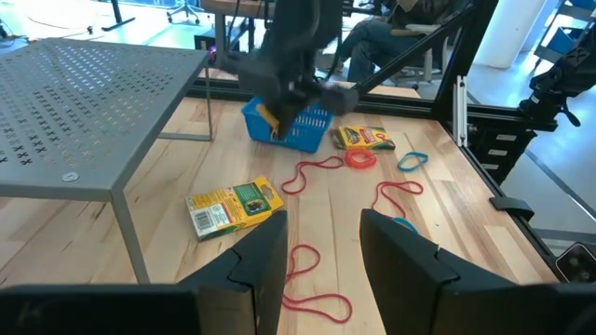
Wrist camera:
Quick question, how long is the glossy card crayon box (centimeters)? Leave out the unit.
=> 11
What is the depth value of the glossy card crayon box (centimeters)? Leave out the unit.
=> 40
